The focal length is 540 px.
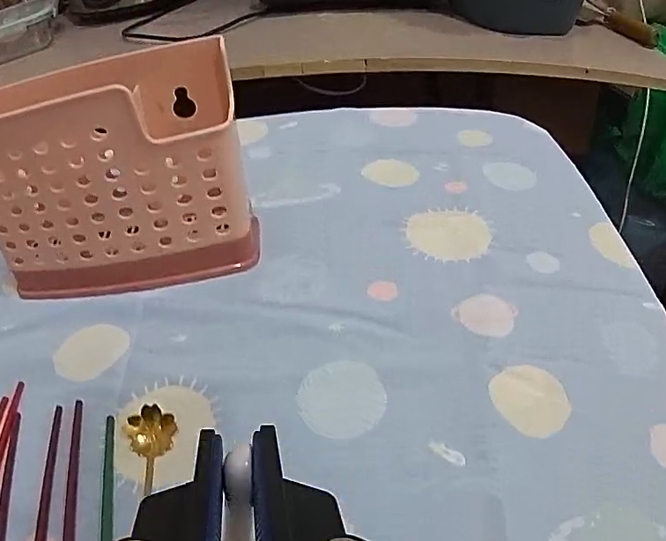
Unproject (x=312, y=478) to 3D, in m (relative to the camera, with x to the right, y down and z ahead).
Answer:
(-0.008, 0.100, 0.252)

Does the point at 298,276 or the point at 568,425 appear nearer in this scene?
the point at 568,425

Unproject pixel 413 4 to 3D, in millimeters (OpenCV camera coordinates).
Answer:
(135, -403, 759)

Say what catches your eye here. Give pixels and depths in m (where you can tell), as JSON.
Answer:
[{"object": "white spoon", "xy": [238, 515]}, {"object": "gold spoon", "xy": [150, 426], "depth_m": 0.271}, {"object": "holder", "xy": [104, 180], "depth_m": 0.308}]

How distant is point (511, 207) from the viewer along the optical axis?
0.416 meters

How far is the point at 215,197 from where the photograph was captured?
336 millimetres

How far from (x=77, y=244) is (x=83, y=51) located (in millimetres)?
524

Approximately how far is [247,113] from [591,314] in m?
0.488

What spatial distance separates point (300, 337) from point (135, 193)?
0.440 feet

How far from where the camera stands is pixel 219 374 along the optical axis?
0.301 m

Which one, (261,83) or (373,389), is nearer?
(373,389)

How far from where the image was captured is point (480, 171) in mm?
459

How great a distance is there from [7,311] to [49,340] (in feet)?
0.193

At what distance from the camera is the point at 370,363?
0.997 ft

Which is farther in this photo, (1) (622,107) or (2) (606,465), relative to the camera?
(1) (622,107)

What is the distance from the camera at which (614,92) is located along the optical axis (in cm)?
79.3

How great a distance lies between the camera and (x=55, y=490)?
0.803 ft

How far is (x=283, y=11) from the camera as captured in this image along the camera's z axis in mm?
767
